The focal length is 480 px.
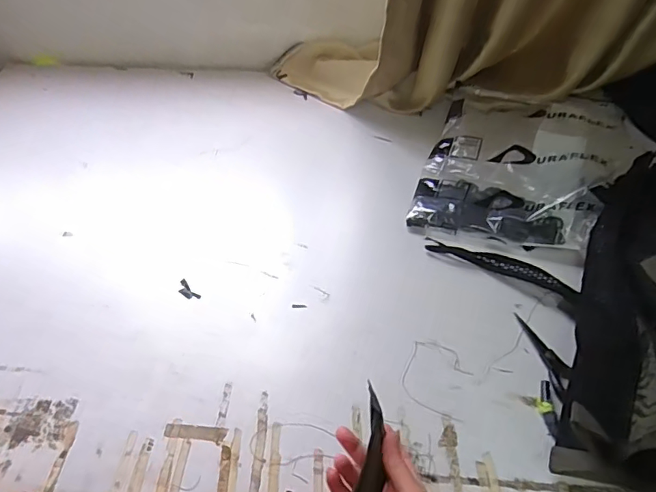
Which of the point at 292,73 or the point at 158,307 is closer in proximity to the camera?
the point at 158,307

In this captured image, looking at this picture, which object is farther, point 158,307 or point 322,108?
point 322,108

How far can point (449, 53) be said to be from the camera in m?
0.86

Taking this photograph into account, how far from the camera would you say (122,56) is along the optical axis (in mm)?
1023

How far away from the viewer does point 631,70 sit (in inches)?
35.95

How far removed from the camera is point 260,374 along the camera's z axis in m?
0.58

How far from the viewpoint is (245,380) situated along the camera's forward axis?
0.57 metres

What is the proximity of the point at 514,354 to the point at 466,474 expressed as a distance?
164 mm

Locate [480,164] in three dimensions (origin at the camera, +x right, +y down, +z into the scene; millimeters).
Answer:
(240, -130, 792)

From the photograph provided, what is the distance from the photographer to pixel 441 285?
674mm

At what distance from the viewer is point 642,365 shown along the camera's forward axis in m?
0.54

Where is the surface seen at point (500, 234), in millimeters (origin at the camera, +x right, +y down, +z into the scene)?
(249, -17, 727)

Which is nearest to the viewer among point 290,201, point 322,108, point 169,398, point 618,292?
point 169,398

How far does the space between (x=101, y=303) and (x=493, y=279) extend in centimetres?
53.6

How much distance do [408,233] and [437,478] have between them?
341 millimetres

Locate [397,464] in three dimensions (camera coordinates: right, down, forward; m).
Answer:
(0.061, 0.196, 0.441)

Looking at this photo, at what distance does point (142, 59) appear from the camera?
1.04 m

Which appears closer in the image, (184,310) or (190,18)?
(184,310)

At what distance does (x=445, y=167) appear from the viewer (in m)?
0.80

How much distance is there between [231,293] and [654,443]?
479mm

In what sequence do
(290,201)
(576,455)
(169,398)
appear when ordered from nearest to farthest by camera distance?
1. (576,455)
2. (169,398)
3. (290,201)

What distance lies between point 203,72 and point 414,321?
2.410 feet

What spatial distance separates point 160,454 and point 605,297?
551 millimetres
